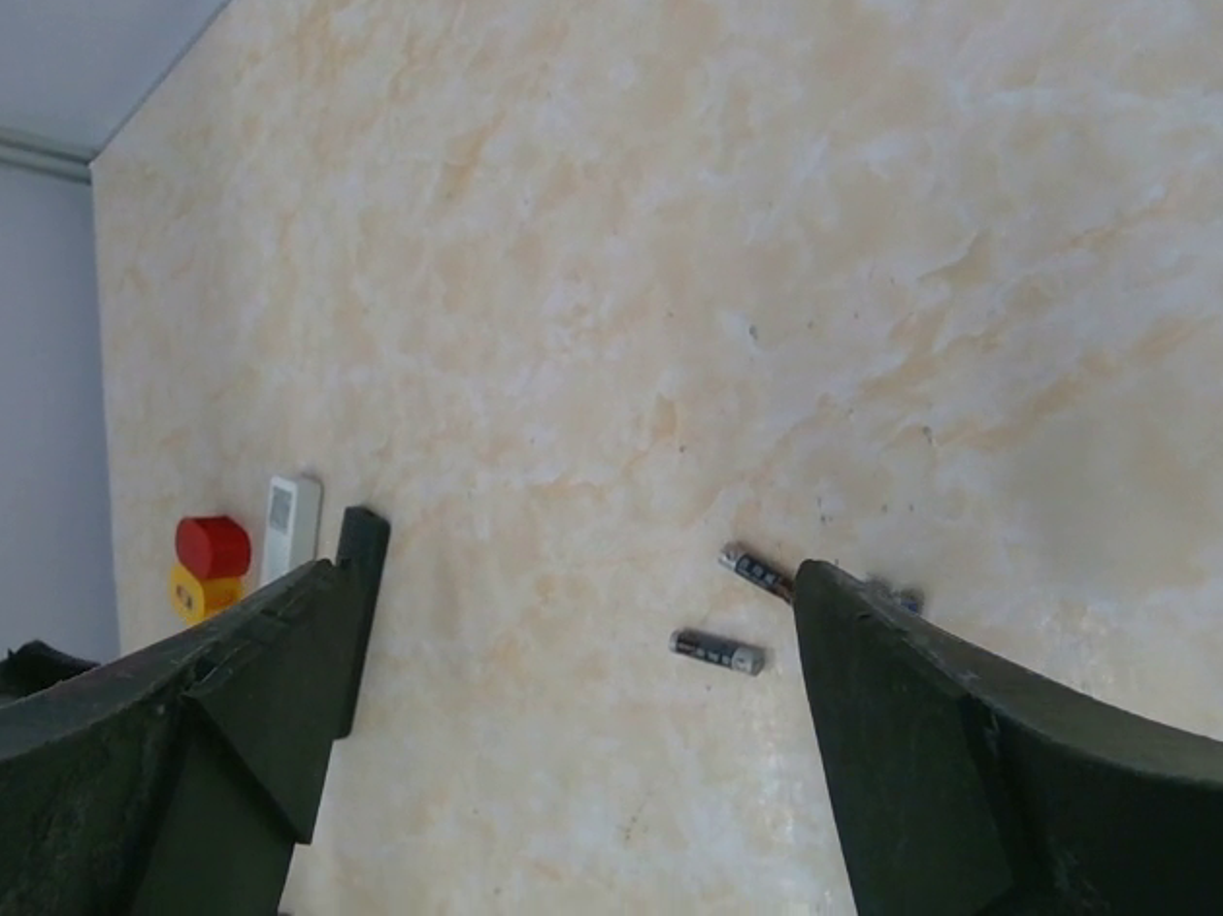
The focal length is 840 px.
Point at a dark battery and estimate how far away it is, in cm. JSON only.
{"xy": [701, 645], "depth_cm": 36.1}
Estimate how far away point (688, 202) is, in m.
0.375
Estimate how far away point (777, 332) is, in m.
0.345
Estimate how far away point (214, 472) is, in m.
0.673
